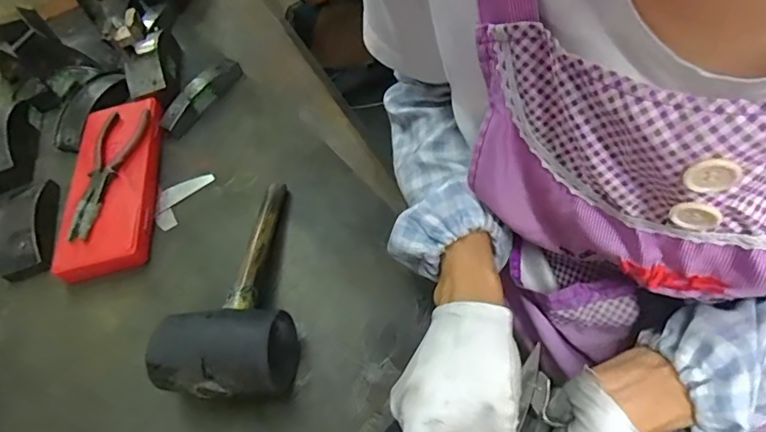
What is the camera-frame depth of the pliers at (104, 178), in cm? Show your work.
Edge pixels: (142, 111), (70, 241)
Physical span parallel to the image plane ≈ 17.9 cm
Span in pixels = √((142 − 70)² + (241 − 111)²) = 149 px
Focal length ≈ 480 px
Distance from the camera = focal length × physical span ÷ span in pixels = 480 × 17.9 ÷ 149 = 57.7 cm
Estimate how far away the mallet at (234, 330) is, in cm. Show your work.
Edge pixels: (272, 184), (272, 396)
Physical span parallel to the image plane ≈ 20.4 cm
Span in pixels = 396 − 184 = 212 px
Distance from the camera = focal length × physical span ÷ span in pixels = 480 × 20.4 ÷ 212 = 46.2 cm
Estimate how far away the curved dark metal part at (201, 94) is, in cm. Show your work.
Edge pixels: (165, 130), (234, 61)
Physical span parallel to the image plane ≈ 13.4 cm
Span in pixels = √((234 − 165)² + (130 − 61)²) = 98 px
Distance from the camera = focal length × physical span ÷ span in pixels = 480 × 13.4 ÷ 98 = 65.6 cm
